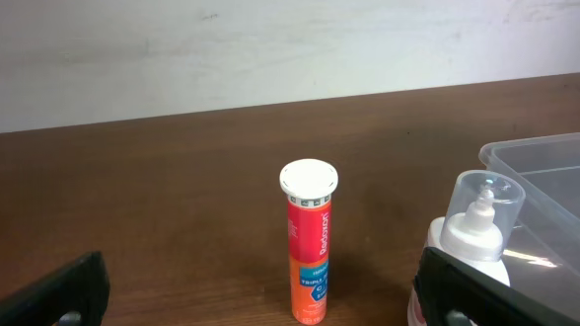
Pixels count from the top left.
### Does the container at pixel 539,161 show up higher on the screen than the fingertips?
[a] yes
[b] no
a

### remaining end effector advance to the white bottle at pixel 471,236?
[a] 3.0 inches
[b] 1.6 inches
a

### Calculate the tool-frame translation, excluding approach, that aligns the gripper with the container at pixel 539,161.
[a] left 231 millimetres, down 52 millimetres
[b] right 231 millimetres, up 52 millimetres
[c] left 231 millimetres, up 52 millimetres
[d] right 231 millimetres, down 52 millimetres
d

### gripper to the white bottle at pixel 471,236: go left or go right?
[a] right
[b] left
a

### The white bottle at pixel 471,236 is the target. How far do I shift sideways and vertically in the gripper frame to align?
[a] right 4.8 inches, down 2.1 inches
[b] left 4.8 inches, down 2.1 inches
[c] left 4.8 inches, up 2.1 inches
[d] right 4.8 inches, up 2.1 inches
a

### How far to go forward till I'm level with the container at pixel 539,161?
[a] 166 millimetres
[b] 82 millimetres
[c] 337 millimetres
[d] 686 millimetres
a

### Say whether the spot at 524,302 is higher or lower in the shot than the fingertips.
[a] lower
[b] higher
a

